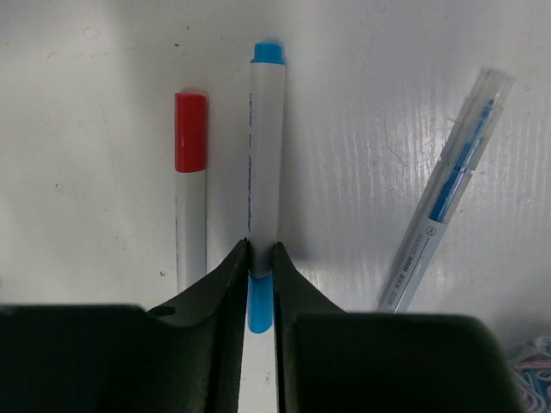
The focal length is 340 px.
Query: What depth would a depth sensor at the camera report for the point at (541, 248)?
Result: 0.133m.
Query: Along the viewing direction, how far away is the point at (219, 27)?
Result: 0.125m.
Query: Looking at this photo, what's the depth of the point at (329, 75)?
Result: 0.124m.
